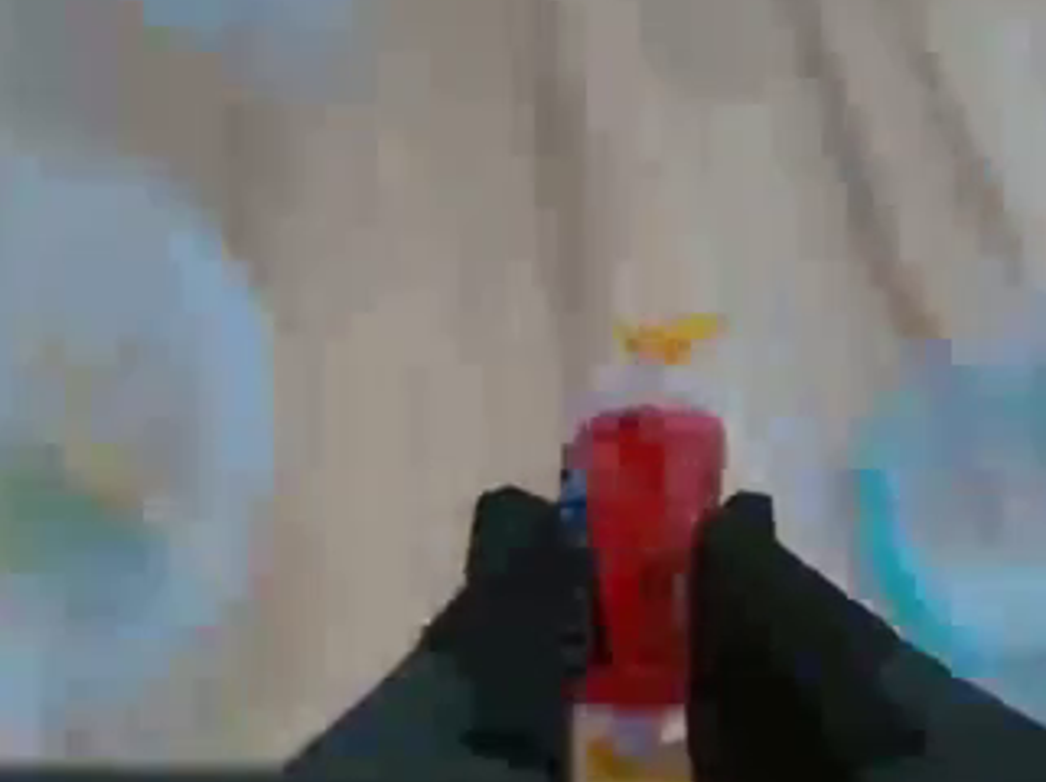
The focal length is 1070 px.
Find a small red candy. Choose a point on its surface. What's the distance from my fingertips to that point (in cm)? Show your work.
Where the fingertips would meet: at (643, 564), depth ≈ 10.9 cm
Small red candy: at (640, 516), depth ≈ 10.1 cm
Ahead = object depth − fingertip depth = 10.1 − 10.9 = -0.8 cm
Right of the fingertips ≈ -0.1 cm
Down from the fingertips ≈ -0.6 cm
Distance = √(ahead² + right² + down²) = √((-0.8)² + (-0.1)² + (-0.6)²) = 1.0 cm
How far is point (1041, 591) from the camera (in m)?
0.288
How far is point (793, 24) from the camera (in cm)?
47.3
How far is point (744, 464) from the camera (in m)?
0.307
